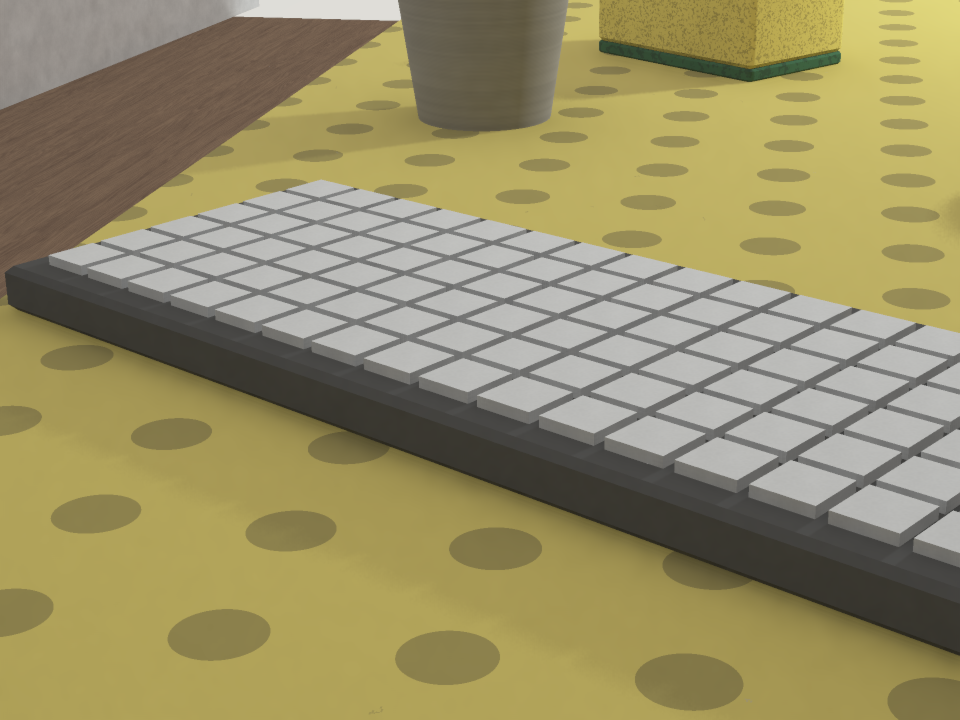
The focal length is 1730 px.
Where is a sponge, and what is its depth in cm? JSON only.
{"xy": [725, 35], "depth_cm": 81.5}
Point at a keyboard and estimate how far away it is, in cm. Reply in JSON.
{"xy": [566, 381], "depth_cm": 41.6}
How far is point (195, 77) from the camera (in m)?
4.669
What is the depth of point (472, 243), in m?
0.521
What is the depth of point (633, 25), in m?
0.860
